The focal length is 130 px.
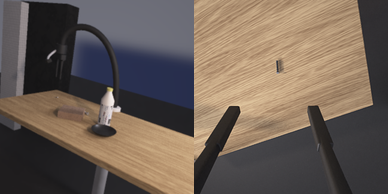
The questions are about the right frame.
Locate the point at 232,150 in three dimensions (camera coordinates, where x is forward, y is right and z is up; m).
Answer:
(0.350, -0.159, -0.145)

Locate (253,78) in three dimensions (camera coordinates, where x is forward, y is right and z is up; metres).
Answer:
(0.252, -0.072, 0.036)

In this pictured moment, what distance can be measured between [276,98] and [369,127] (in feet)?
4.834

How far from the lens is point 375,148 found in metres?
1.609

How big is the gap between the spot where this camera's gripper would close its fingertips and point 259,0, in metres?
0.174

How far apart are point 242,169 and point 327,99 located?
73.04 inches

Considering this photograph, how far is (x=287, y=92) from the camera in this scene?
0.272 meters

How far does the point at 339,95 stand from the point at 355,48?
0.307 ft

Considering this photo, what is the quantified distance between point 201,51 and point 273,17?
0.453ft

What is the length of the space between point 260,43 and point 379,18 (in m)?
1.067

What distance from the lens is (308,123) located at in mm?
314

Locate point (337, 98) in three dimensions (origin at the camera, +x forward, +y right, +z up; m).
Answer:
(0.284, 0.096, -0.003)

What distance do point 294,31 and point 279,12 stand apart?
0.118 feet

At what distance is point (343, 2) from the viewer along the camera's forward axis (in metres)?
0.202

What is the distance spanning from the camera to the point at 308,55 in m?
0.237

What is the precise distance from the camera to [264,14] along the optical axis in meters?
0.203

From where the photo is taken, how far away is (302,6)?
201mm

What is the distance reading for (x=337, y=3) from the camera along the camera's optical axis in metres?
0.202

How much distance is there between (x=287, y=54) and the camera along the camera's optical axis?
23.4 centimetres
